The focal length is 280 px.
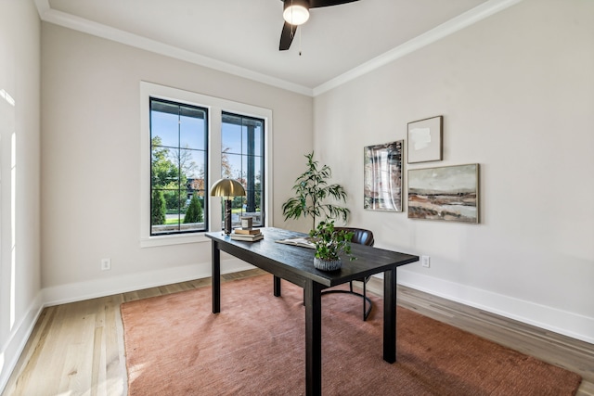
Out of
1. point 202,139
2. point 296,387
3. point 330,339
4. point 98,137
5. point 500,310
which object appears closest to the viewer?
point 296,387

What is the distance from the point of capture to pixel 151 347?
2.01m

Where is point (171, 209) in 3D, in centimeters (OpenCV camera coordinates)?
(-159, 14, 349)

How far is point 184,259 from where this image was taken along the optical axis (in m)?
3.53

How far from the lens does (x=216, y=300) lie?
8.46 ft

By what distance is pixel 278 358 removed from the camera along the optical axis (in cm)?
187

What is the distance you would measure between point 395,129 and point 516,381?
103 inches

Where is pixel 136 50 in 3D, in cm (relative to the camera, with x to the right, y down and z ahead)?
(-184, -170, 318)

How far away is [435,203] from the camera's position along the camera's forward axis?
297 centimetres

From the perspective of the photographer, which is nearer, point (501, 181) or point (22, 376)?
point (22, 376)

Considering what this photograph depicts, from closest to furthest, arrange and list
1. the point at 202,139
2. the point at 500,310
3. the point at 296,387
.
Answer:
the point at 296,387 < the point at 500,310 < the point at 202,139

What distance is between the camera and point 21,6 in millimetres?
2090

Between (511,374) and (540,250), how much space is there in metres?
1.15

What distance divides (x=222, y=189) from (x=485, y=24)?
2902mm

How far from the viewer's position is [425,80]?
10.2 feet

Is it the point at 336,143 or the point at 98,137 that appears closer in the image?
the point at 98,137

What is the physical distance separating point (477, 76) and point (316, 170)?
248 centimetres

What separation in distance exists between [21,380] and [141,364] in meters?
0.64

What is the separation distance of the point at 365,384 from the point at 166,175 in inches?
120

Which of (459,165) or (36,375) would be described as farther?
(459,165)

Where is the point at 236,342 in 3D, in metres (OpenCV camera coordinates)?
(-0.46, 1.09, 2.07)

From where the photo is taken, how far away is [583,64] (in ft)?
6.90

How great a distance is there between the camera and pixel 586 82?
2092 millimetres
